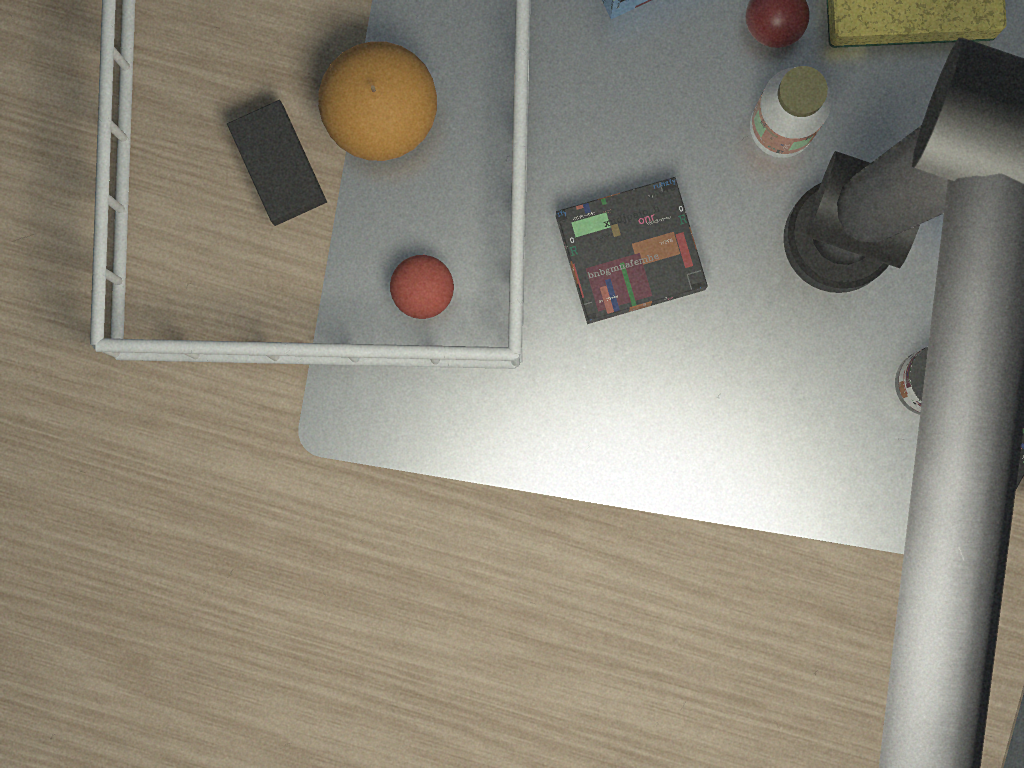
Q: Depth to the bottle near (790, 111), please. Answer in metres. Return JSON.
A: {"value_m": 1.41}
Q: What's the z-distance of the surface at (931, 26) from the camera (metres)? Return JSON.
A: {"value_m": 1.49}
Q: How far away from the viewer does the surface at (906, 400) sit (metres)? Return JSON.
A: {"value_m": 1.49}
